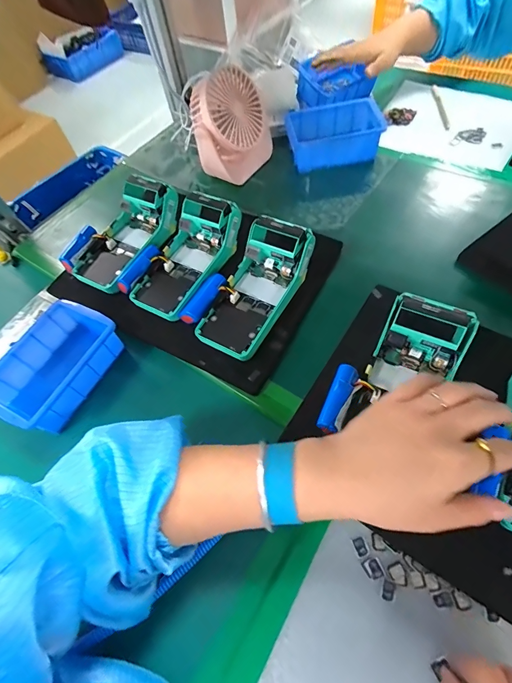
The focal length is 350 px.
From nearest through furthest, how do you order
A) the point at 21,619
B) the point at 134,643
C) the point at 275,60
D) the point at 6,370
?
the point at 21,619, the point at 134,643, the point at 6,370, the point at 275,60

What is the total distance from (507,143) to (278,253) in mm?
462

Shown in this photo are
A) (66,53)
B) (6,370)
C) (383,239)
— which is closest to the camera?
(6,370)

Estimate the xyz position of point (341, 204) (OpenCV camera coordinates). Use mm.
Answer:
(130, -209, 529)

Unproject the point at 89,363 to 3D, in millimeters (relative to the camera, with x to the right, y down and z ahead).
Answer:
(-186, 25, 389)

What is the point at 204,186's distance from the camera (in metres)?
0.58

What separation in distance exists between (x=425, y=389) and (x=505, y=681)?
0.603 feet

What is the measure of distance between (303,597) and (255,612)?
0.142 ft

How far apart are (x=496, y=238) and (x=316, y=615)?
44.7 centimetres

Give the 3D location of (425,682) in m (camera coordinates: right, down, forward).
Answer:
(0.127, 0.254, 0.260)

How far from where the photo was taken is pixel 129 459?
0.24 meters

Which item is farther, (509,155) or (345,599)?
(509,155)

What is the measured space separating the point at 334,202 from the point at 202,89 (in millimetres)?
238

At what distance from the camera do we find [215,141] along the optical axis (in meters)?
0.51

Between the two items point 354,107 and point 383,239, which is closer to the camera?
point 383,239

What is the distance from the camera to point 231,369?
0.39m

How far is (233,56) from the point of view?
2.072 feet

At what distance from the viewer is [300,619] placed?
0.29 meters

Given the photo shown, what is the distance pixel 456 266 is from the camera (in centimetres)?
44.7

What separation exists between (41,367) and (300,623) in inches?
15.47

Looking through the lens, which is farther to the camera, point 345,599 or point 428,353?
point 428,353

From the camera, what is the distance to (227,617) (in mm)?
297

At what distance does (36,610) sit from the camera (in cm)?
19.7
